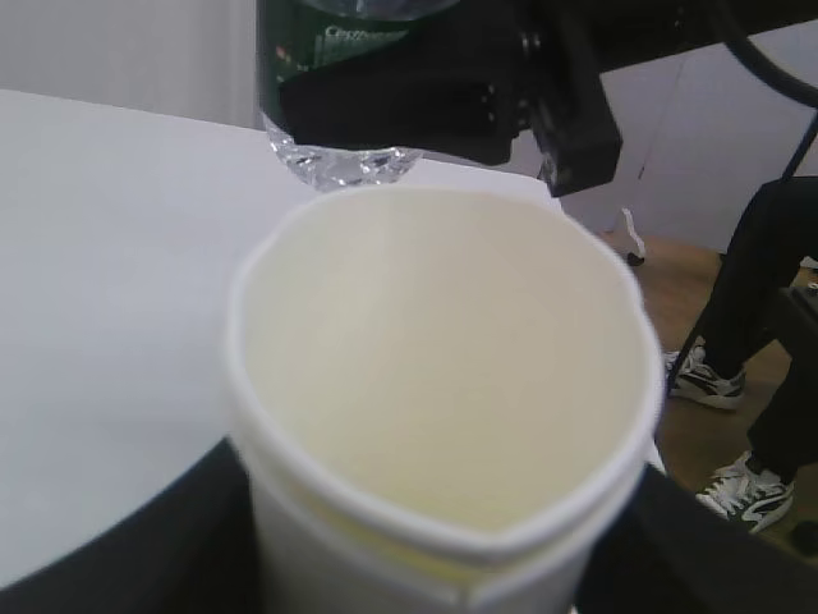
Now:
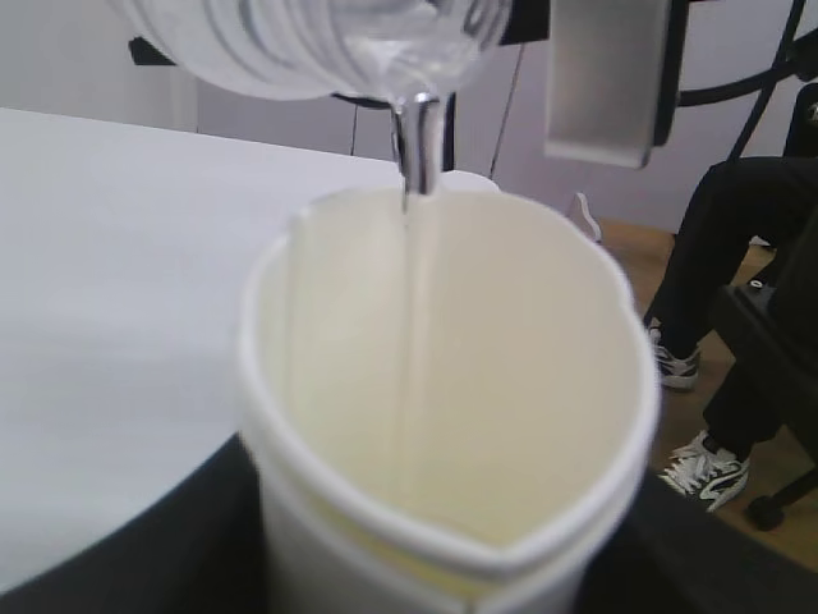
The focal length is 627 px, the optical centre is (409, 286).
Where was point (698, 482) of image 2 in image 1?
[740, 503]
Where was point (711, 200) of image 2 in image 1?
[762, 217]
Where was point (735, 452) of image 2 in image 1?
[780, 474]
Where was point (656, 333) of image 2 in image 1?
[701, 351]
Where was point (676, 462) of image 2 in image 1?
[718, 482]
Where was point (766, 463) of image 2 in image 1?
[811, 489]
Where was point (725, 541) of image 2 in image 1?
on the gripper
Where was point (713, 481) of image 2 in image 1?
[756, 503]
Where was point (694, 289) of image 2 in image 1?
[742, 308]
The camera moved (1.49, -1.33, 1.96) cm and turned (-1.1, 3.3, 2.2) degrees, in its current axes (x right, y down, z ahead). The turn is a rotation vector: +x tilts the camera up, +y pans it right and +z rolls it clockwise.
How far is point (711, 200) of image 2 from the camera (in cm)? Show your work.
Same point in image 1: (762, 217)
Lens distortion: small
Corrected for the turn = (762, 217) rotated by (1.1, -3.3, -2.2) degrees = (714, 195)
Shift in y = 195 − 200 = -5 px, too small to triangulate
Depth ≈ 121.1 cm
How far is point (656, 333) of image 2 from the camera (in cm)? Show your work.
Same point in image 1: (701, 351)
Lens distortion: small
Corrected for the turn = (701, 351) rotated by (1.1, -3.3, -2.2) degrees = (660, 327)
Shift in y = 327 − 333 = -6 px, too small to triangulate
Depth ≈ 145.6 cm
